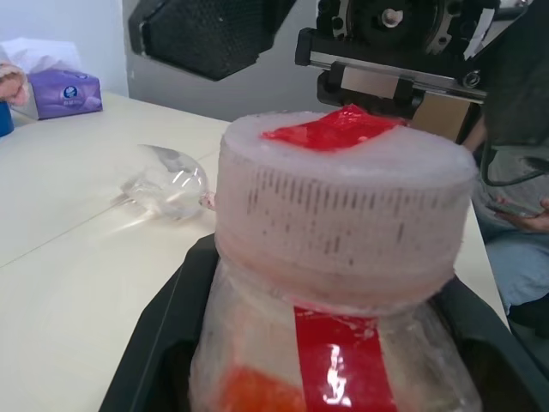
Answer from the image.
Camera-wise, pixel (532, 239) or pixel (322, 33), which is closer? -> pixel (322, 33)
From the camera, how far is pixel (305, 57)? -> approx. 13.6 centimeters
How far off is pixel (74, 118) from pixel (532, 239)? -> approx. 113.7 centimeters
